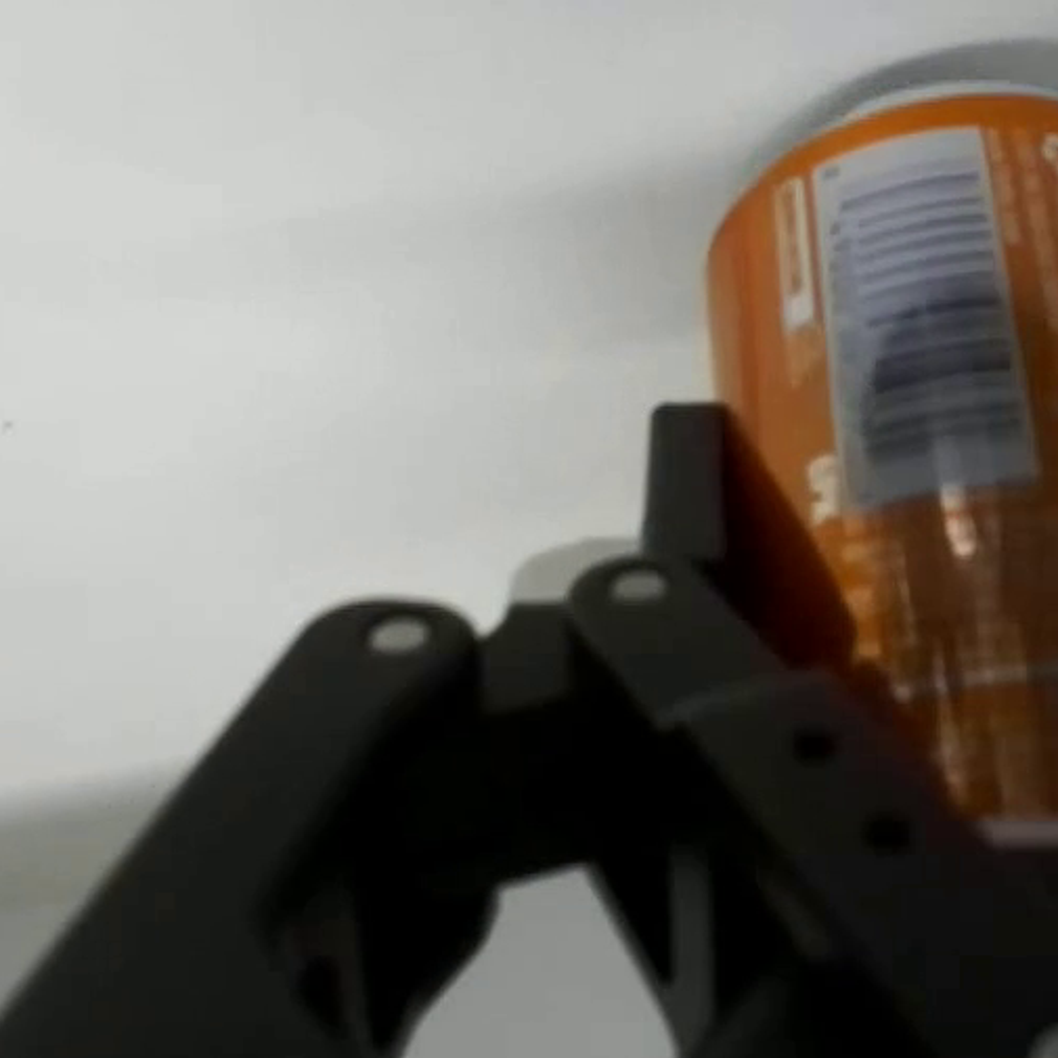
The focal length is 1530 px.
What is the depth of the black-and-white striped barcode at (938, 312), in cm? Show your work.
True size ≈ 1.7 cm
Opposite edges: (829, 331), (1011, 301)
Size in the image = √((1011 − 829)² + (331 − 301)²) = 184 px
Depth = focal length × true size ÷ size in the image = 1530 × 1.7 ÷ 184 = 14.1 cm
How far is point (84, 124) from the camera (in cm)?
15.5
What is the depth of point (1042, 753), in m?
0.123
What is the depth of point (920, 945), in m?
0.077
